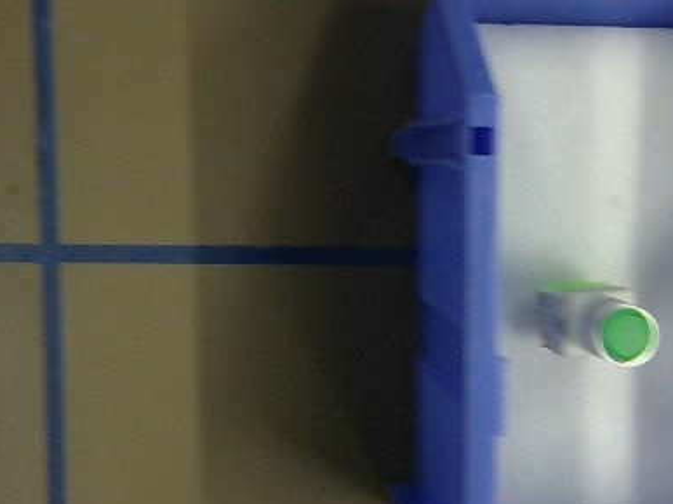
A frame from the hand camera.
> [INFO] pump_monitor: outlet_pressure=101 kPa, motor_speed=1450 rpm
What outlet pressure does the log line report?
The log line reports an outlet pressure of 101 kPa.
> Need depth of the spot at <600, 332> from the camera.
I'd say 40.2 cm.
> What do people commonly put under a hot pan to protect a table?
A trivet
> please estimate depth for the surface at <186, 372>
Around 42.8 cm.
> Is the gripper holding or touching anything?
No gripper can be seen in the photo, and nothing appears to be held.
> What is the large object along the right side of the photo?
A blue plastic bin
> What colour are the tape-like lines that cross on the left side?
Blue
